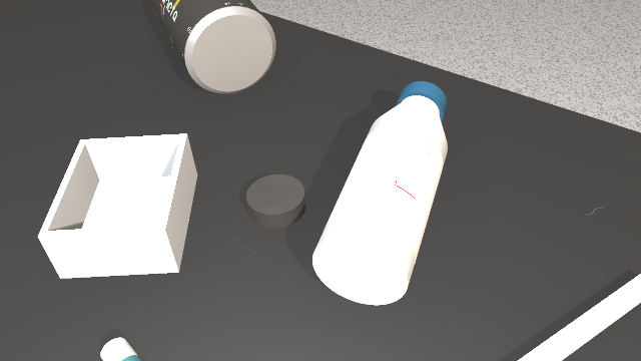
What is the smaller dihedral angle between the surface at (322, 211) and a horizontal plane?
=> ~0 deg
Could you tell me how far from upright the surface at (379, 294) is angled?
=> ~0 deg
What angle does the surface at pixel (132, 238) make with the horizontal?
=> ~90 deg
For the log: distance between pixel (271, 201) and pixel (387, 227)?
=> ~8.7 cm
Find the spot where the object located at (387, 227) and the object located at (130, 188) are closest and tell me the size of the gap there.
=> ~7.3 cm
